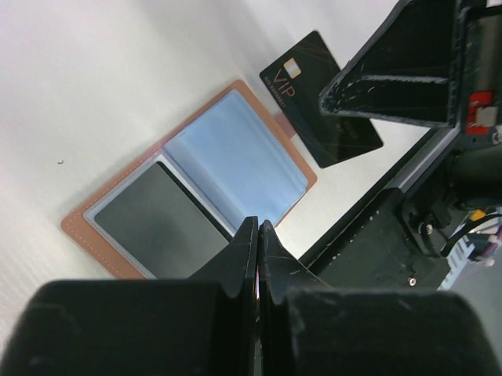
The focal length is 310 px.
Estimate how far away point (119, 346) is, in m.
0.03
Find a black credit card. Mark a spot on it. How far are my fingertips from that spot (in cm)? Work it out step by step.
Where the fingertips would meet: at (256, 228), depth: about 14.9 cm
Black credit card: at (295, 80), depth: about 20.5 cm
Ahead = object depth - fingertip depth = 20.5 - 14.9 = 5.6 cm
Right of the fingertips: about 2.6 cm
Down from the fingertips: about -9.2 cm
Distance = sqrt(ahead^2 + right^2 + down^2) = sqrt(5.6^2 + 2.6^2 + (-9.2)^2) = 11.1 cm
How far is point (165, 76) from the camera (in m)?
0.21
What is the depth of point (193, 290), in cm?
3.4
